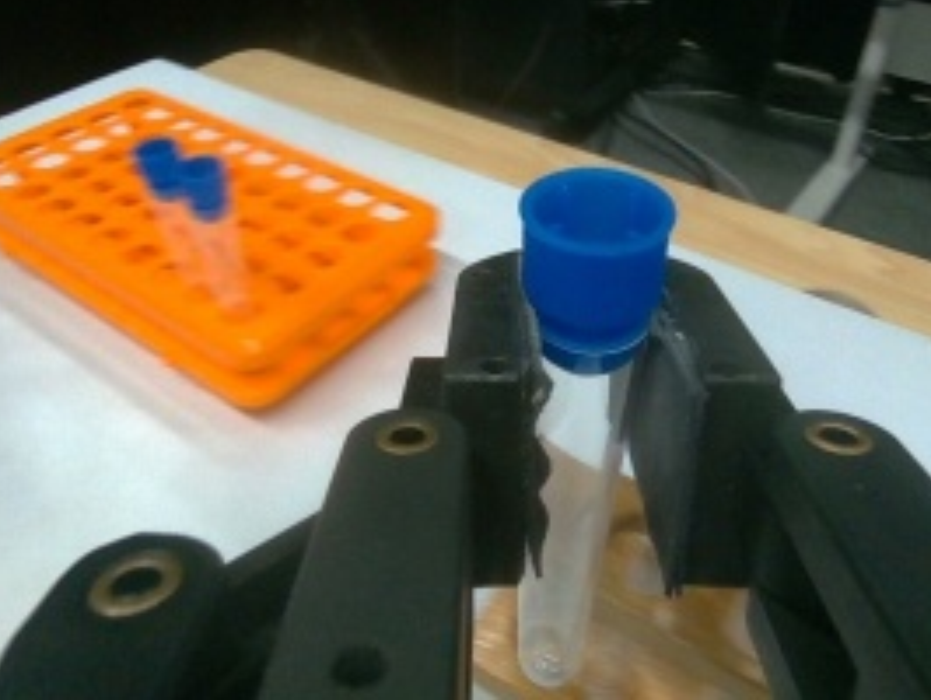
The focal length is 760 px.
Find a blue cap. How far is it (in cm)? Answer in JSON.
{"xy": [593, 211], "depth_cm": 7.6}
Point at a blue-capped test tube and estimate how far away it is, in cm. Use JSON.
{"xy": [208, 190], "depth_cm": 25.6}
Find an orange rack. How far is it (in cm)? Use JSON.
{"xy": [337, 232], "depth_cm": 34.6}
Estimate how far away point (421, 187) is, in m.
0.469
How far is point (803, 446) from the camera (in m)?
0.066
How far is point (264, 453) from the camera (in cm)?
30.7
